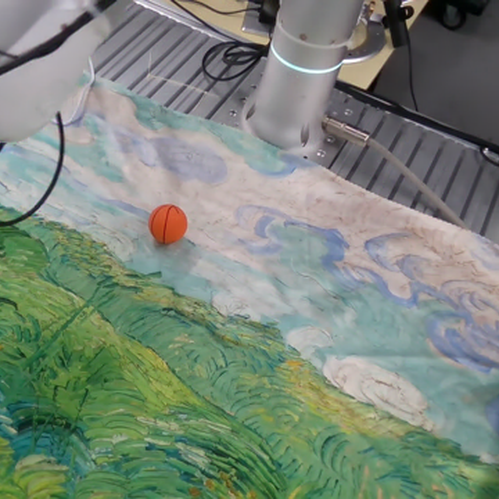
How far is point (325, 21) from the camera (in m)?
0.94
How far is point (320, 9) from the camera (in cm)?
93.2
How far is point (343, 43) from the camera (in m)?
0.99
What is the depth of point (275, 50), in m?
1.04
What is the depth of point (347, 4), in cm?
92.6
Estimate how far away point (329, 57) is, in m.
1.00
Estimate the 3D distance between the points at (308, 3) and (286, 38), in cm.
7.3
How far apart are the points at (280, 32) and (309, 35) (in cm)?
5.8
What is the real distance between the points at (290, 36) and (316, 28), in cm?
4.8
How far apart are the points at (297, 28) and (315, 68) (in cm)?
7.4
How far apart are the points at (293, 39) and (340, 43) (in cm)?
7.4
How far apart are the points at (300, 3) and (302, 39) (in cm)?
5.5
